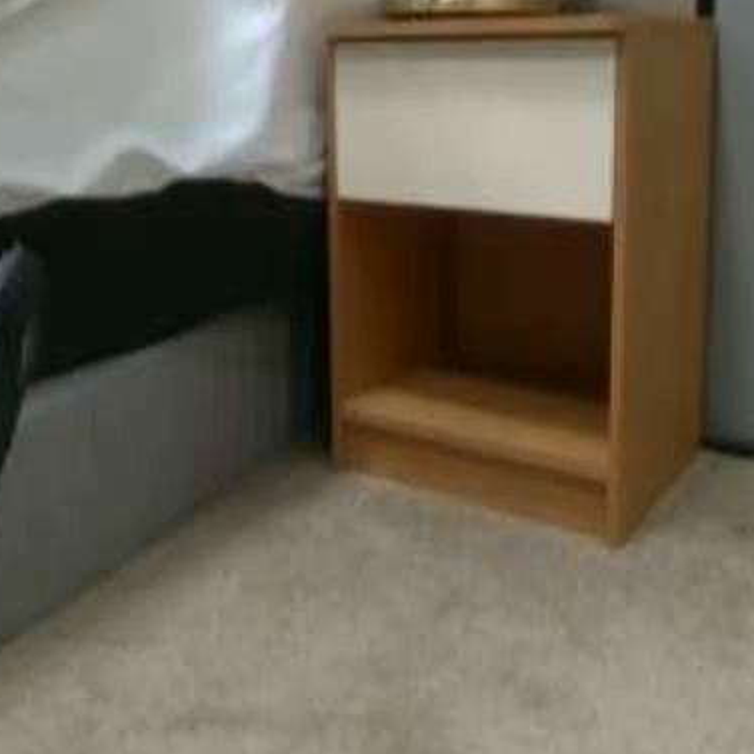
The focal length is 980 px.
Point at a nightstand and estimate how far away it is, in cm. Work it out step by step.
Position in the image: (517, 269)
Endpoints: (331, 276), (709, 276)
Apparent span = 709 - 331 = 378 px
Actual span ≈ 45.6 cm
Distance = focal length × actual span / apparent span = 980 × 45.6 / 378 = 118.2 cm
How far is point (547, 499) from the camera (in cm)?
109.2
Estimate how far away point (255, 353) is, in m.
1.172
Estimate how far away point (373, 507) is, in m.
1.142
